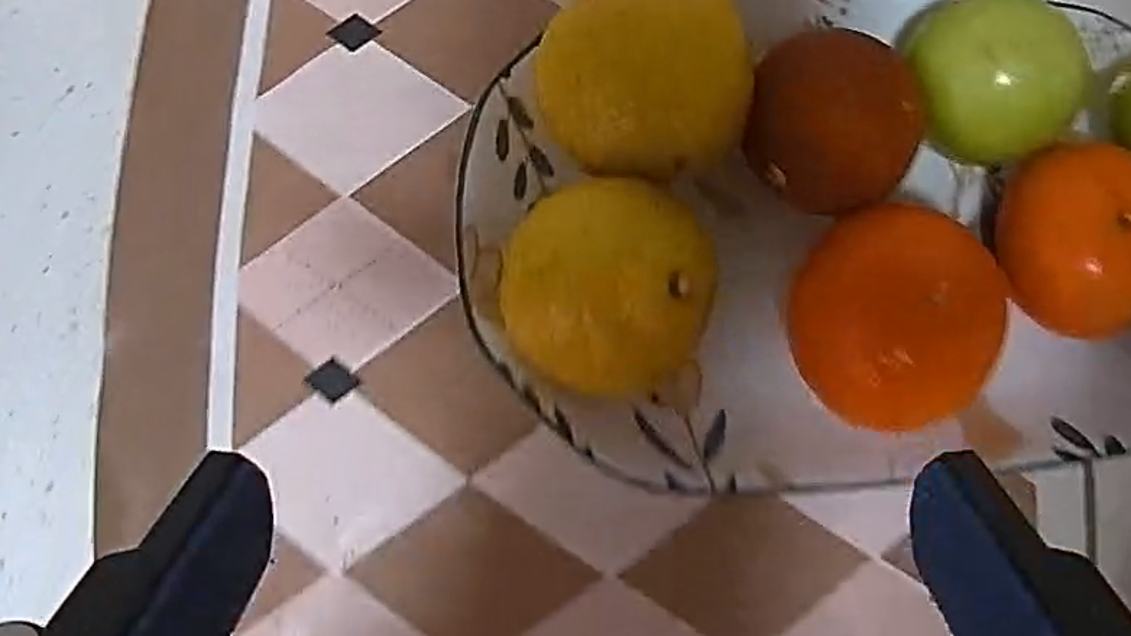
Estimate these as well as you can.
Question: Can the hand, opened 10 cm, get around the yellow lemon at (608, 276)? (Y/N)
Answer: Y

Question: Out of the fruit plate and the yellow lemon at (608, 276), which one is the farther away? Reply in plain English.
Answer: Measured from the camera, the farther of the fruit plate and the yellow lemon at (608, 276) is the fruit plate.

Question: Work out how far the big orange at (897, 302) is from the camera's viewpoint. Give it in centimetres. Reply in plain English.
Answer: The distance from the camera to the big orange at (897, 302) is 22.3 cm.

